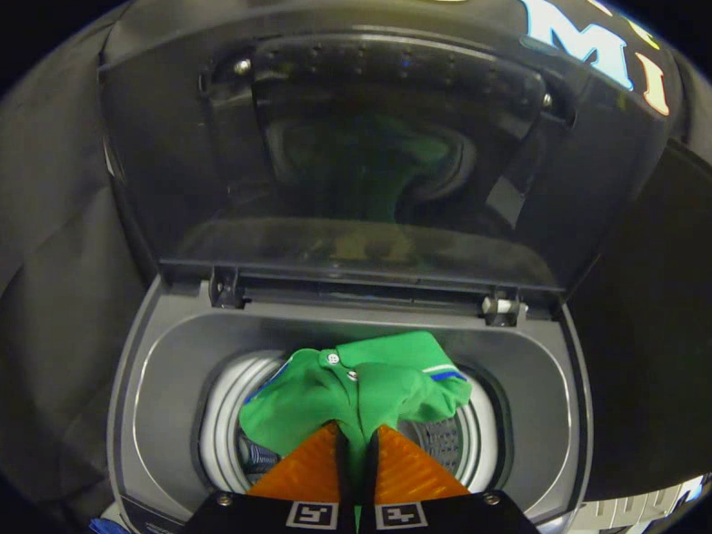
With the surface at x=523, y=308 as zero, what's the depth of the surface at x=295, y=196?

around -4.5 cm

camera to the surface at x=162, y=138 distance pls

around 15.4 cm

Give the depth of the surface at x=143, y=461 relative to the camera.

around 12.8 cm

